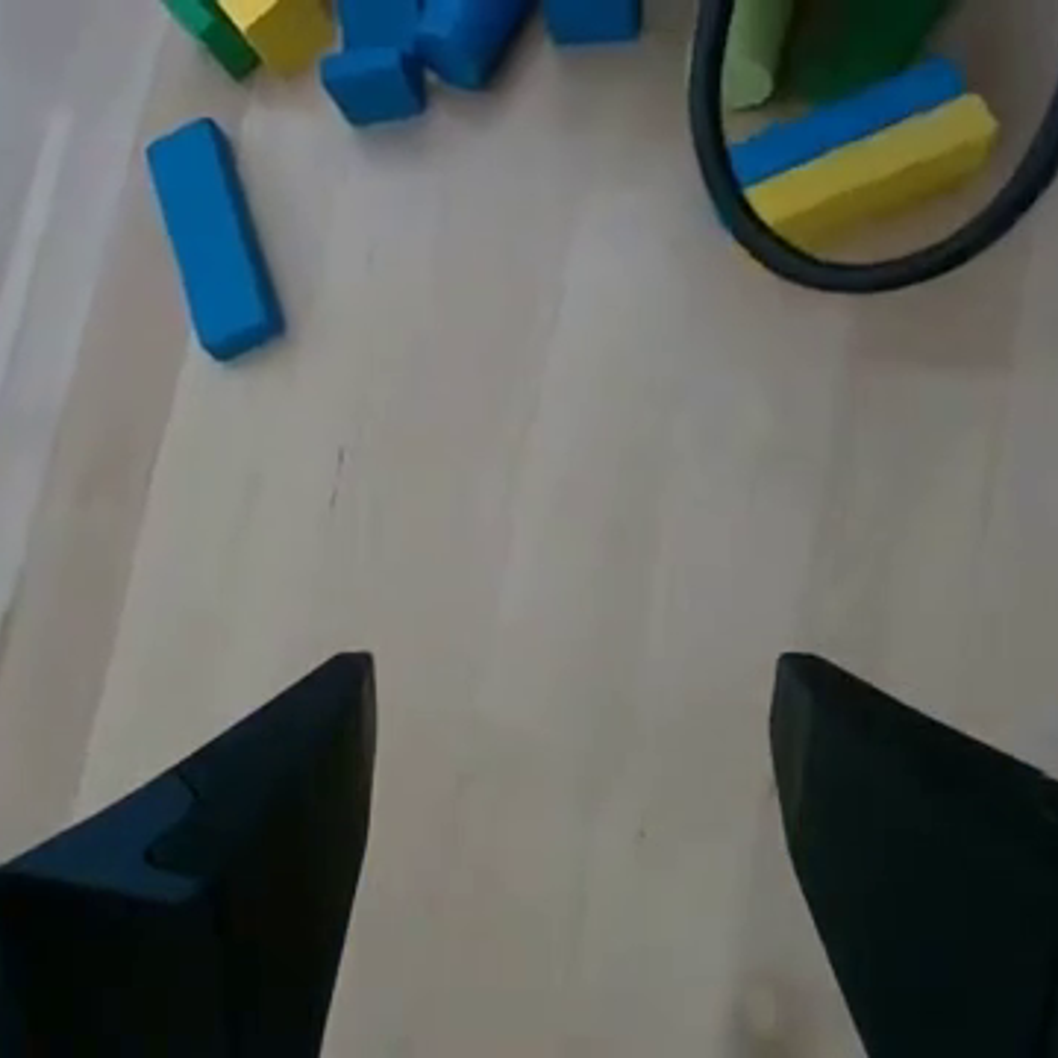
Operator: What gripper opening do I need for the yellow block seen at 915,160?
Robot: Approx. 2.4 centimetres
